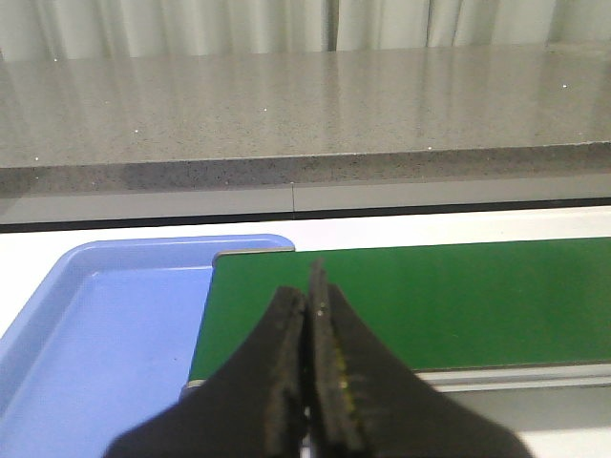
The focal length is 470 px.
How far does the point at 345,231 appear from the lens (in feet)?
1.983

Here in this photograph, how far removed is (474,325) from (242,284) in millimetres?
193

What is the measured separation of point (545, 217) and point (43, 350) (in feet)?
1.940

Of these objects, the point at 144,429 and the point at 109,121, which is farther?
the point at 109,121

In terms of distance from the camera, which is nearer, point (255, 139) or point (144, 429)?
point (144, 429)

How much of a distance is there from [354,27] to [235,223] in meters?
0.673

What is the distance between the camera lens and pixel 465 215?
623 millimetres

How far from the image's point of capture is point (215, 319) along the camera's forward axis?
37.7 centimetres

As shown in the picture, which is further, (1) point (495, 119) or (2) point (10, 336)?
(1) point (495, 119)

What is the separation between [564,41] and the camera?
1076mm

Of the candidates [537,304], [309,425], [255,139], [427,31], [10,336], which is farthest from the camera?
[427,31]

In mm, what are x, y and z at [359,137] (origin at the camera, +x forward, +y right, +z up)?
(632, 72, 95)

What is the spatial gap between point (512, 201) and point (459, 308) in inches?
12.32

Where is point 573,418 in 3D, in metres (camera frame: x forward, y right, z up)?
(0.369, 0.209, -0.165)

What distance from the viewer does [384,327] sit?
36.2 cm

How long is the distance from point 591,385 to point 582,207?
1.160 feet

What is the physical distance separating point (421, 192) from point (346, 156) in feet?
0.386

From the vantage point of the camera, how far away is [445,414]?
0.215 feet

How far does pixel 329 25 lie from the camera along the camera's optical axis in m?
1.062

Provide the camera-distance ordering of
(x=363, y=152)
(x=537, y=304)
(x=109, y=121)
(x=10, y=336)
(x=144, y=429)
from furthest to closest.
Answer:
(x=109, y=121) → (x=363, y=152) → (x=10, y=336) → (x=537, y=304) → (x=144, y=429)

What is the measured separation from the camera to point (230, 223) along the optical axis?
635mm

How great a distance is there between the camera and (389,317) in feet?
1.221

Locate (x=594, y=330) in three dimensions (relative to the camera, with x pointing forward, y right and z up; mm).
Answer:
(351, 214, -91)
